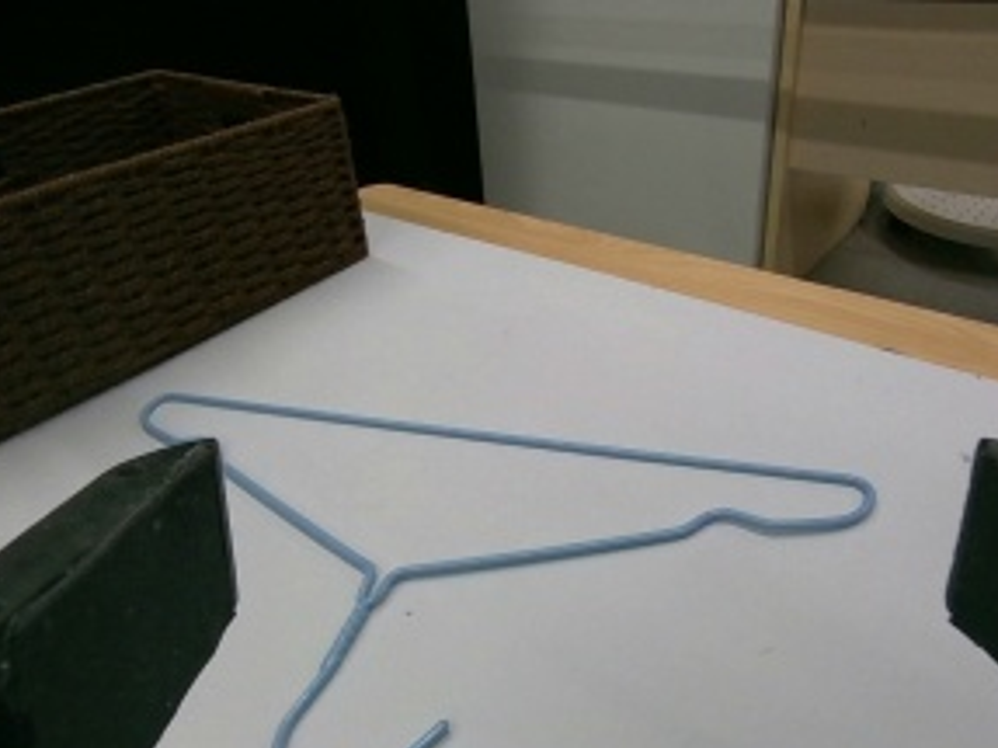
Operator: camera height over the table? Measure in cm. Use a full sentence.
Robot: The lens's height over the table is 23.7 cm.
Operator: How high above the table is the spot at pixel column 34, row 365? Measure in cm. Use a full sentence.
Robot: Measured up from the table, the spot at pixel column 34, row 365 is at 3.7 cm.
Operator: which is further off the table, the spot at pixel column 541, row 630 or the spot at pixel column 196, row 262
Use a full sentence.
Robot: Of the spot at pixel column 541, row 630 and the spot at pixel column 196, row 262, the spot at pixel column 196, row 262 is higher.
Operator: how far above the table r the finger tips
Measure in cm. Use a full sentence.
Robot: To bring its tips level with the table, the hand must descend 16.5 cm.
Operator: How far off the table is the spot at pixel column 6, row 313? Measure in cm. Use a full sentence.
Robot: Relative to the table, the height of the spot at pixel column 6, row 313 is 7.0 cm.
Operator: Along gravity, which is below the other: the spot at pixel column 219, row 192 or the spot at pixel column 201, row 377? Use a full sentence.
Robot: Of the spot at pixel column 219, row 192 and the spot at pixel column 201, row 377, the spot at pixel column 201, row 377 is lower.
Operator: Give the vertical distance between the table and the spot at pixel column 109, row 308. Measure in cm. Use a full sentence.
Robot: Measured up from the table, the spot at pixel column 109, row 308 is at 5.0 cm.
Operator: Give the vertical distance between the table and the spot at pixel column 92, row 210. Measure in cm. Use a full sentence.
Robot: The spot at pixel column 92, row 210 is 10.5 cm above the table.
